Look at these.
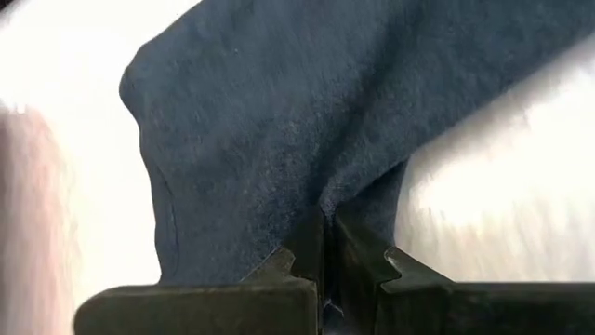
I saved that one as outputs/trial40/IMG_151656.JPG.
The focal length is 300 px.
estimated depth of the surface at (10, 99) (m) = 0.312
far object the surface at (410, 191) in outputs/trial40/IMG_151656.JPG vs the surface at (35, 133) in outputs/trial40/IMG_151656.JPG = surface at (35, 133) in outputs/trial40/IMG_151656.JPG
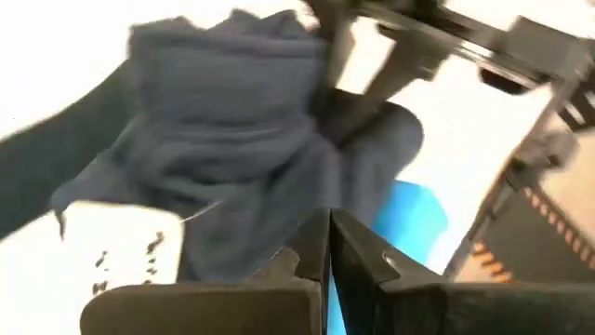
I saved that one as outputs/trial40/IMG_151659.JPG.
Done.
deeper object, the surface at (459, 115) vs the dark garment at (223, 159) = surface at (459, 115)
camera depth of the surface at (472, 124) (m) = 0.365
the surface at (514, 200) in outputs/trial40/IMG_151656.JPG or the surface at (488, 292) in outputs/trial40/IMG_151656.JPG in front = surface at (488, 292) in outputs/trial40/IMG_151656.JPG
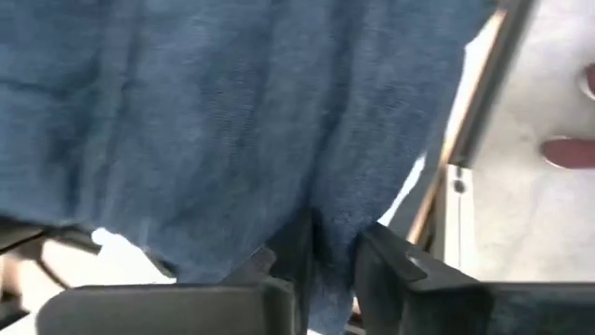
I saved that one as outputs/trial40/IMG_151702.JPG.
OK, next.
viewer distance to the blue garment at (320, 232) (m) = 0.097
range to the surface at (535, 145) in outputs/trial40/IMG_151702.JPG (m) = 1.028
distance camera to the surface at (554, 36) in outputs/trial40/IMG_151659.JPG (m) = 0.139
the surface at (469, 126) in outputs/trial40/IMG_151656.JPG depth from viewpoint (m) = 0.126
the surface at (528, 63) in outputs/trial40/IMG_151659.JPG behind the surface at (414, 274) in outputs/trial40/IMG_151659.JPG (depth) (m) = 0.081
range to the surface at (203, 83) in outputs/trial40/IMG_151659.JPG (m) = 0.177
